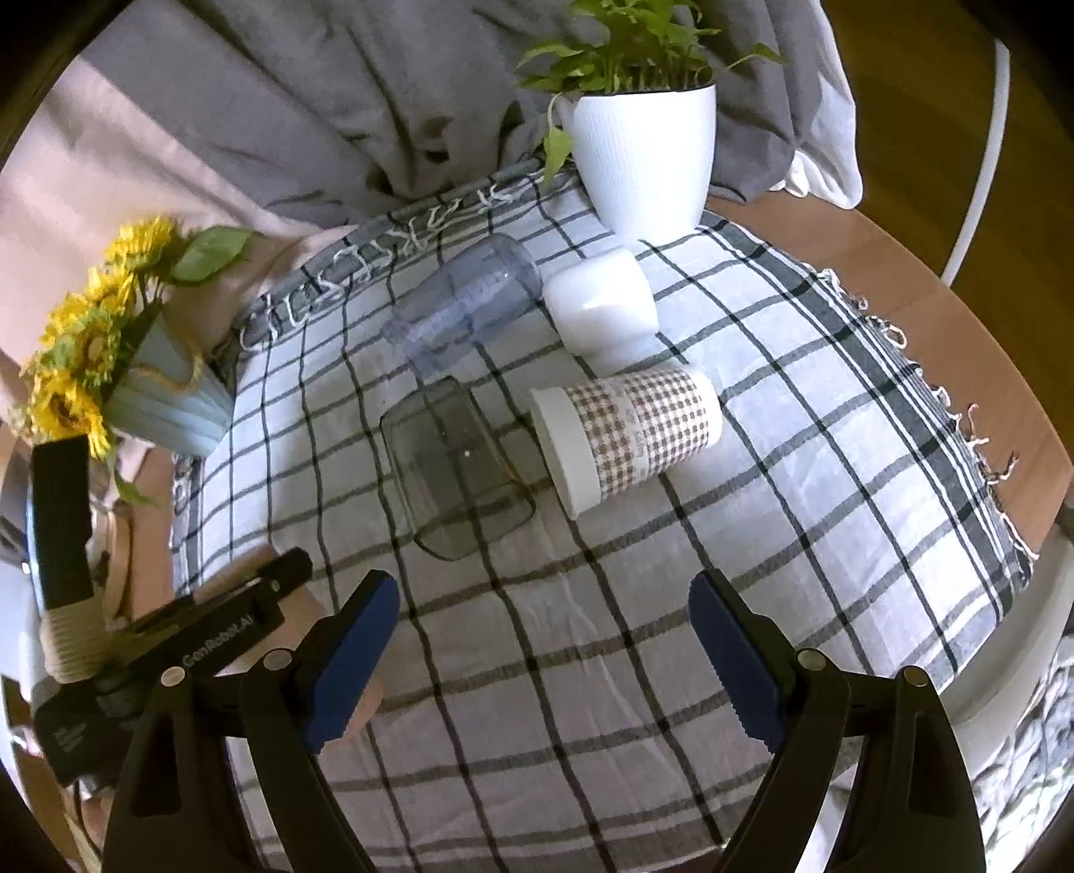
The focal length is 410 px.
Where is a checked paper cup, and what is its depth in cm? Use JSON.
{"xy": [631, 430], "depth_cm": 19.3}
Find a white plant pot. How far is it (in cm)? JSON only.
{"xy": [640, 160], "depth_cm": 25.5}
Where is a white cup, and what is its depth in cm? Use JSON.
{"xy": [600, 306], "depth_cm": 24.3}
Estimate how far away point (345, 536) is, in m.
0.27
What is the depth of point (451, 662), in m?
0.22
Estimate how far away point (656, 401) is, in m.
0.20
